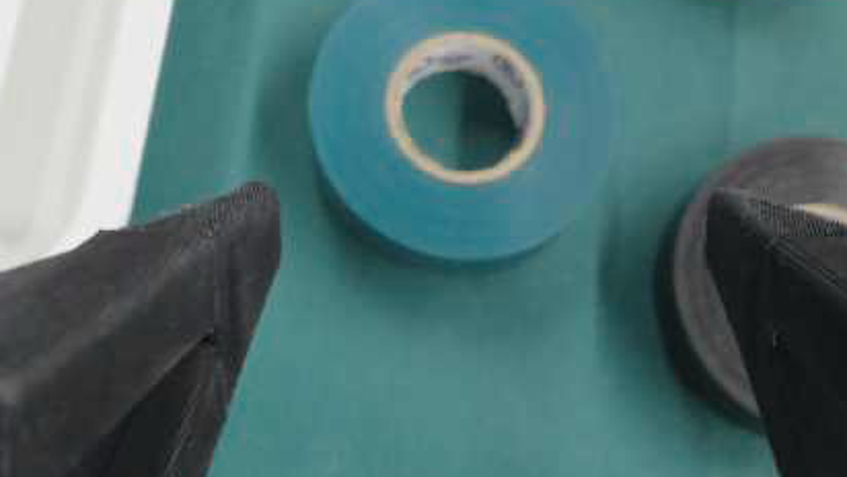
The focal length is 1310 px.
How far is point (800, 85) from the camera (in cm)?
33.4
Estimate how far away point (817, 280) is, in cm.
12.5
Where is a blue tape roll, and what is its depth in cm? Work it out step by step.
Location: (432, 21)
Endpoints: (311, 115), (609, 115)
Span in the image = 609 - 311 = 298 px
Actual span ≈ 7.0 cm
Distance from the camera = focal length × actual span / span in the image = 1310 × 7.0 / 298 = 30.8 cm
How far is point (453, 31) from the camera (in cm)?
30.8
